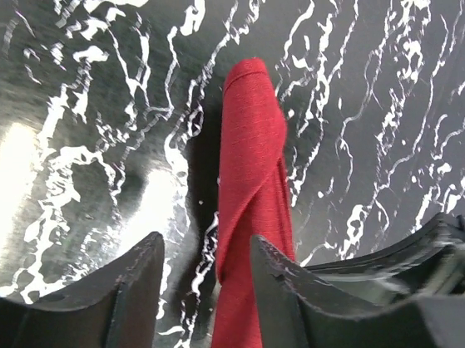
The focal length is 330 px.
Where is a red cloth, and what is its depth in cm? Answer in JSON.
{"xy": [254, 192], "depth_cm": 20.9}
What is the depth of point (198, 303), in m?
0.31
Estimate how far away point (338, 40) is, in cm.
31.8
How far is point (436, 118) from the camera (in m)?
0.38
